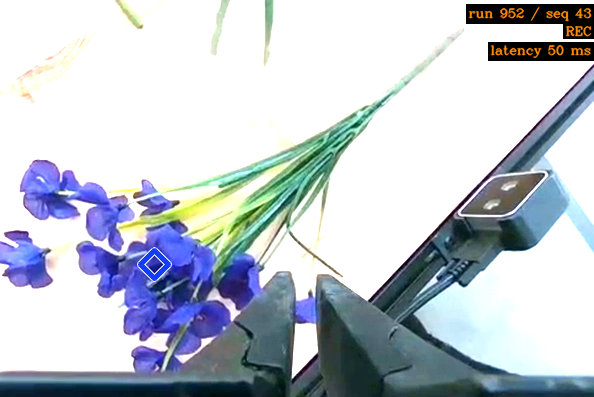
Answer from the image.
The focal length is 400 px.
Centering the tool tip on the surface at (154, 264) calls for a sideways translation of 0.06 m left.
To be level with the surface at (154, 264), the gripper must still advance 0.06 m.
